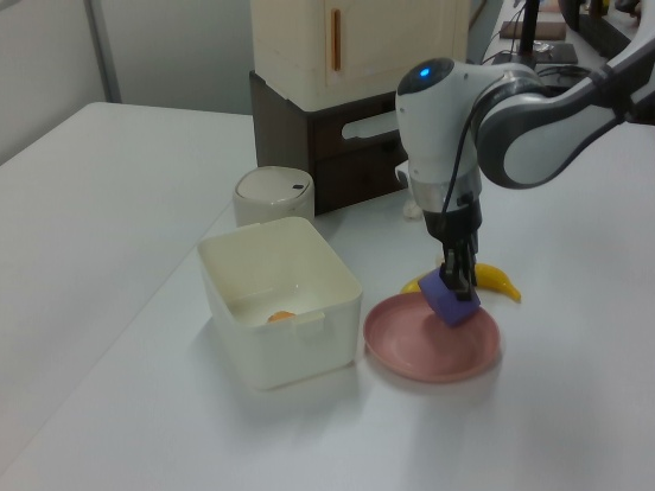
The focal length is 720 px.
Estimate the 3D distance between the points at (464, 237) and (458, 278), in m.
0.055
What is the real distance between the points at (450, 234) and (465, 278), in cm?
9.0
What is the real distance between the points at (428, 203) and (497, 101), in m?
0.164
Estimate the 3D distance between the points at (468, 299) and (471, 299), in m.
0.010
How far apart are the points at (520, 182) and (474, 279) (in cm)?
29.0
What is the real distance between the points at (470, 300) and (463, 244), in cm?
10.1
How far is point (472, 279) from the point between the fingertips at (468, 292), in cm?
2.0
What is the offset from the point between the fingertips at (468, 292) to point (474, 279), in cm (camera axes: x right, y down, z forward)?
0.8, -1.9, -0.3
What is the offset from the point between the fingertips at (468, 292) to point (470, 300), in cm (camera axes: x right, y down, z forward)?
-0.1, 1.2, -1.9
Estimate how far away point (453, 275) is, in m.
0.971
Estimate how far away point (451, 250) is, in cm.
98.0
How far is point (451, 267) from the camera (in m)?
0.975
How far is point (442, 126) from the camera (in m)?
0.851
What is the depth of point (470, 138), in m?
0.886
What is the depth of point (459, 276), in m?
0.978
